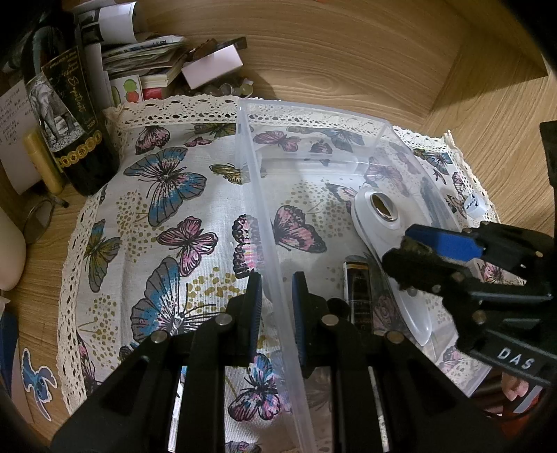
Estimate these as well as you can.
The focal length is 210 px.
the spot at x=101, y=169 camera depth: 0.17 m
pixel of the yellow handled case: no yellow handled case in view
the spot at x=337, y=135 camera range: 0.21 m
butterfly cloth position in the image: x=167, y=195
